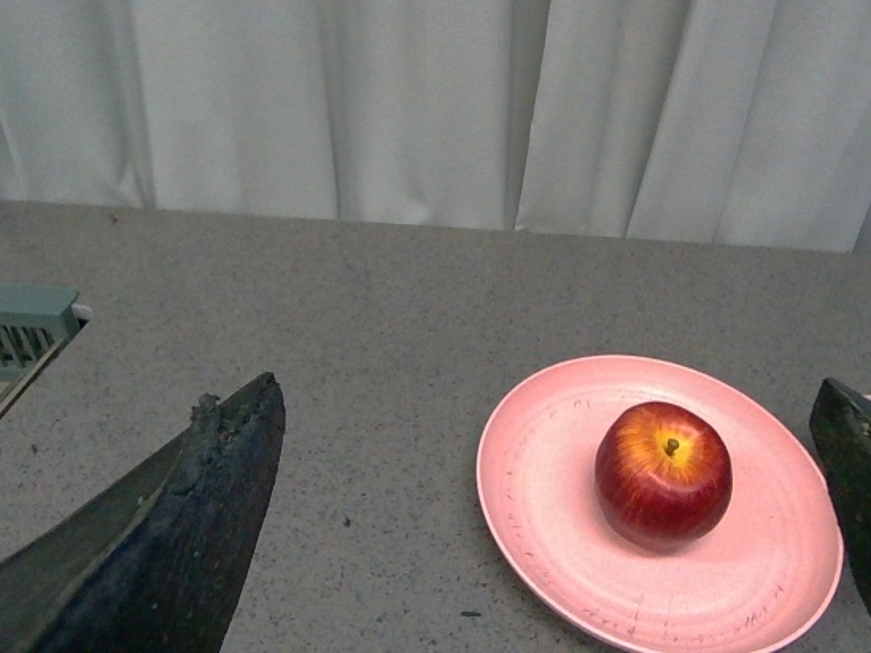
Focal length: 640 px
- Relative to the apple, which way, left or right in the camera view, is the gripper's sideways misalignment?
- Left
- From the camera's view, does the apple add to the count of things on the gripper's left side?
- No
